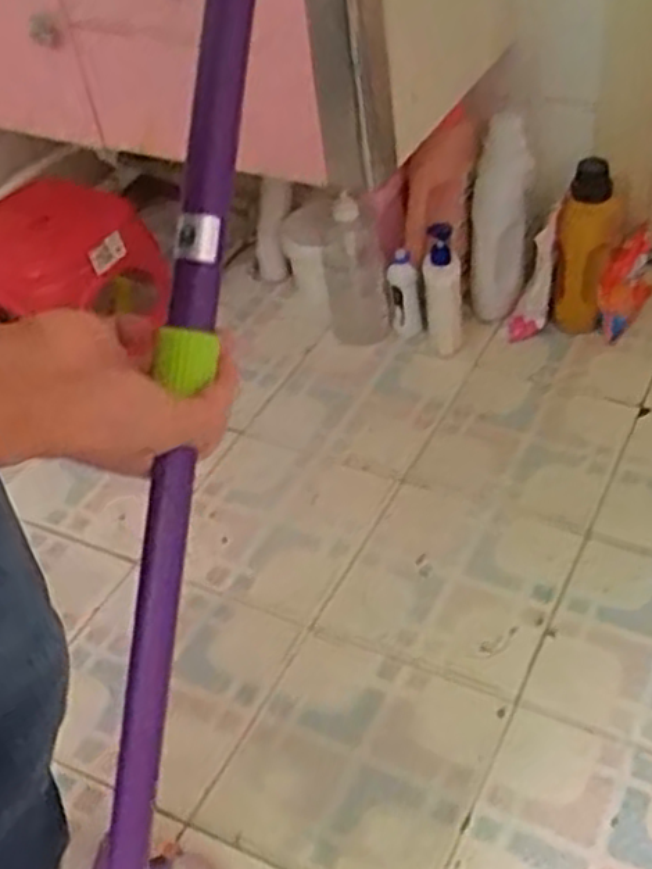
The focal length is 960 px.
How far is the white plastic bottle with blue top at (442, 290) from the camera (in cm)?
136.9
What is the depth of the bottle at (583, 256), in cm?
137.1
